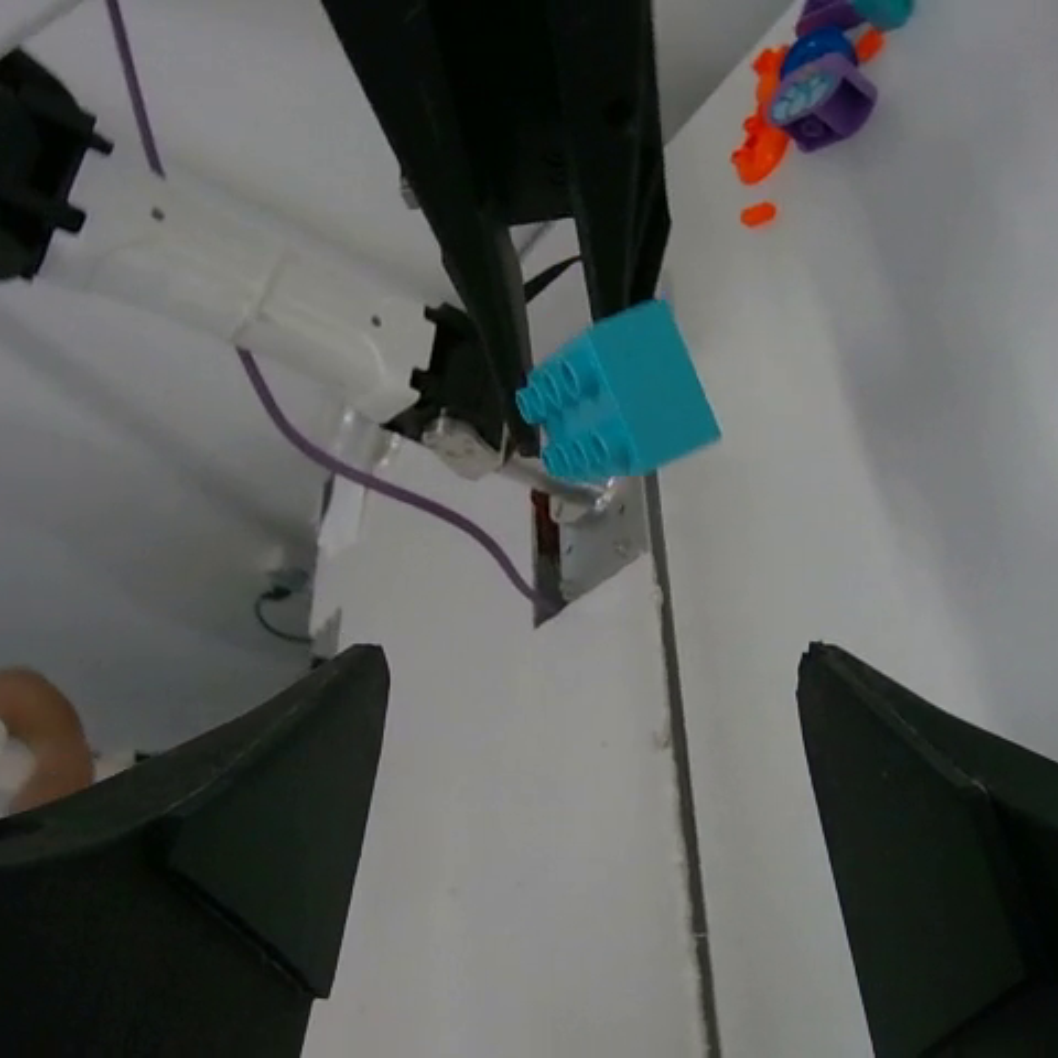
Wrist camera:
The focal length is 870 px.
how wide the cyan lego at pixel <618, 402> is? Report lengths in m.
0.030

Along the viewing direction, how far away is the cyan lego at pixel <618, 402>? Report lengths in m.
0.176

